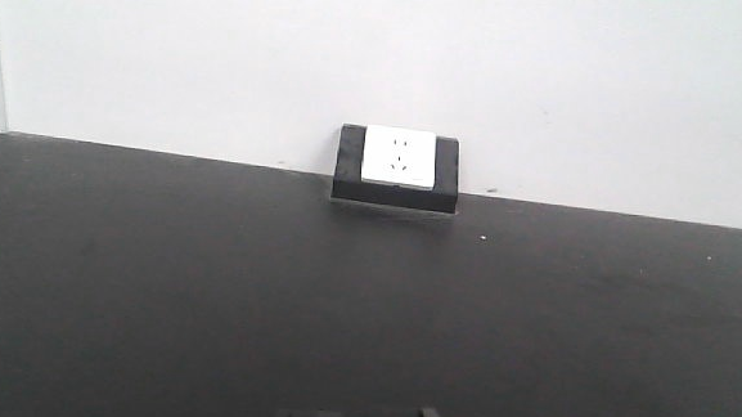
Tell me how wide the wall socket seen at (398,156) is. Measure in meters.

about 0.089 m

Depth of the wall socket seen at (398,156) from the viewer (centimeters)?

about 76.7 cm

